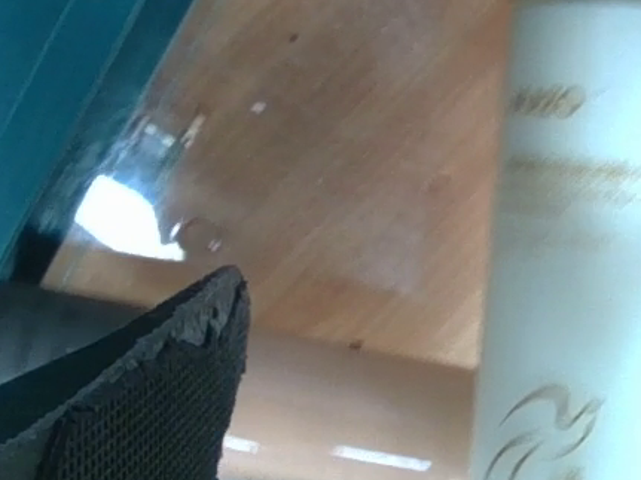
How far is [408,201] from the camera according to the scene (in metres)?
0.306

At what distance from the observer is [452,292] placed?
314 mm

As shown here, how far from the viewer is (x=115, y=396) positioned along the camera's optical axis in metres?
0.107

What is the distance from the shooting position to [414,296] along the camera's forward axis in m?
0.315

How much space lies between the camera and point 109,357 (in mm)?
115

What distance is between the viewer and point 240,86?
0.969 feet

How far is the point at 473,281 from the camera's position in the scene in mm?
314

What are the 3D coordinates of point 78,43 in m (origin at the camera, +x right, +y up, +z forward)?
(-0.031, 0.026, 0.135)

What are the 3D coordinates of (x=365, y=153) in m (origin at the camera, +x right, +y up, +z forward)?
(0.015, 0.027, 0.301)

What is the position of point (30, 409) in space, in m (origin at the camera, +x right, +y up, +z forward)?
(-0.027, -0.016, 0.100)

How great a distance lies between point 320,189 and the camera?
0.304m

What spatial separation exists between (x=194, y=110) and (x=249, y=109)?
16mm

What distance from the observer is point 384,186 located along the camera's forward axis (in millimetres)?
304

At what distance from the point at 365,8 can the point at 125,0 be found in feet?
0.542
